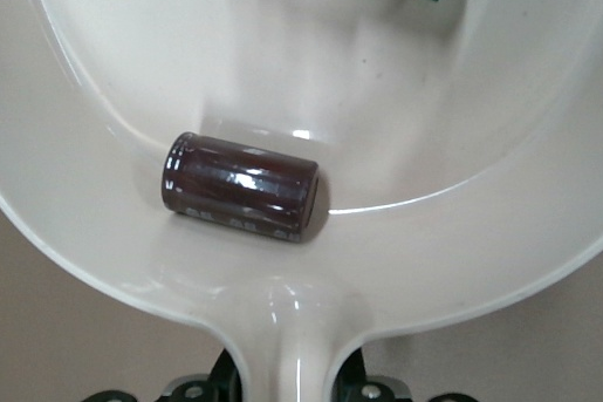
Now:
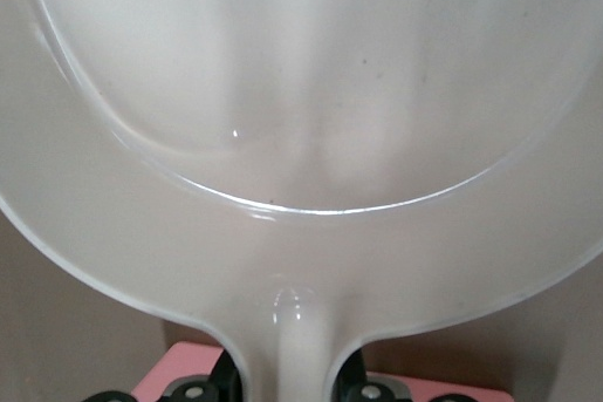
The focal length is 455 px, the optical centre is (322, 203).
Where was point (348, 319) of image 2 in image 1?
moved
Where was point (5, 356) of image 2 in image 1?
out of view
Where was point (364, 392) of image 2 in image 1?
on the gripper
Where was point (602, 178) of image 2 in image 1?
out of view
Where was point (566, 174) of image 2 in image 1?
out of view
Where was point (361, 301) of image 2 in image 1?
moved
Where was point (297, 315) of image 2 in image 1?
moved
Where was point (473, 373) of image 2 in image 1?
out of view
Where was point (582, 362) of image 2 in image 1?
out of view
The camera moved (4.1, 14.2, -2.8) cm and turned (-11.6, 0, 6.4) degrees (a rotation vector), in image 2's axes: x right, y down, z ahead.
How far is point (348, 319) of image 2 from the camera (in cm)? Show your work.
In image 1: it moved, so can't triangulate
Depth by eye: about 14.7 cm
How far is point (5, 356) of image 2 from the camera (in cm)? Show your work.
In image 1: out of view, so can't triangulate
Depth by eye: about 47.2 cm
